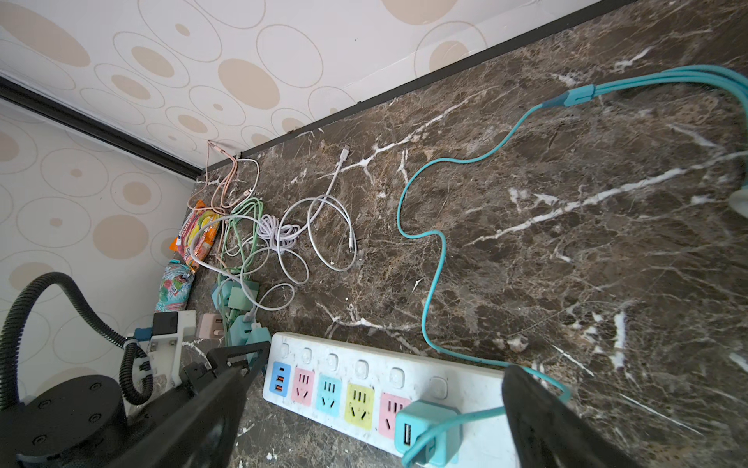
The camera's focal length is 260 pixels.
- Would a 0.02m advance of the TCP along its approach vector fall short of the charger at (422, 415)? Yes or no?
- Yes.
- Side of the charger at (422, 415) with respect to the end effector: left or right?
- Right, I think.
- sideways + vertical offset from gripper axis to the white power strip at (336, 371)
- Move the gripper 0.039m left and 0.175m down.
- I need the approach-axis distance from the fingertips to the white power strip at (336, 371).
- About 0.134m, forward only.
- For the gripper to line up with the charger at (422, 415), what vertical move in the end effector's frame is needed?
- I'd say 0.114m down.
